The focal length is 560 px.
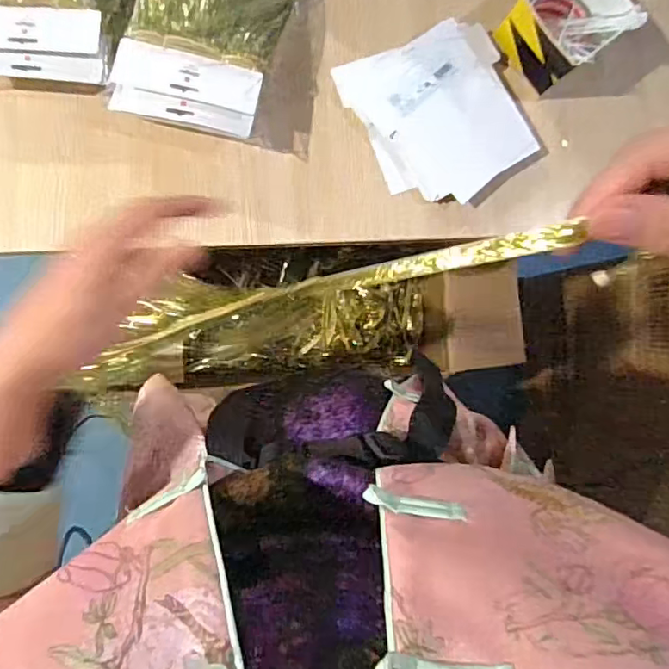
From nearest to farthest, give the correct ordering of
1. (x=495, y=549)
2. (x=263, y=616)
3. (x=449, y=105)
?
(x=263, y=616) → (x=495, y=549) → (x=449, y=105)

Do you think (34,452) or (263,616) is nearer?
(263,616)

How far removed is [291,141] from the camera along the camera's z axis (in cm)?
68.9

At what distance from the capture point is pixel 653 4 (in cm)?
77.5

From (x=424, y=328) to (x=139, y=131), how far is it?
70.8 cm

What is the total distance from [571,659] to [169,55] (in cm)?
63.5

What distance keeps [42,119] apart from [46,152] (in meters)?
0.041

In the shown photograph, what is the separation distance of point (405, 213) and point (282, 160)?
170 millimetres

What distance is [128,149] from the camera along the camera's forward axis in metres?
0.669

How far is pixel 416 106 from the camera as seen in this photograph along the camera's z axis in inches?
26.94

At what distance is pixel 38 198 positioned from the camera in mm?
648

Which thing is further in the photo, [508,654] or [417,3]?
[417,3]

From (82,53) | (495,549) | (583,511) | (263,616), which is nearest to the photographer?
(263,616)

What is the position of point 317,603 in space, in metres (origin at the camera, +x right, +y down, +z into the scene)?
(-0.008, 0.114, 0.248)

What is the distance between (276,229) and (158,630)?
20.85 inches

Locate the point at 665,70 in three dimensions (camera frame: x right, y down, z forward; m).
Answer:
(0.459, -0.370, 0.790)

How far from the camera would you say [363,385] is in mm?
445

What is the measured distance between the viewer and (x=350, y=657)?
0.226 metres

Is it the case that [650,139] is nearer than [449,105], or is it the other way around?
[650,139]

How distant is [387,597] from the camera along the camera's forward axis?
0.800ft

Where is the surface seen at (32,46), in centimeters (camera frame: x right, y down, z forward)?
(-33.8, -32.2, 58.5)

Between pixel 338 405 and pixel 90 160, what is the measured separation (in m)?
0.466

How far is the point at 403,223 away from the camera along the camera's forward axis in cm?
71.3
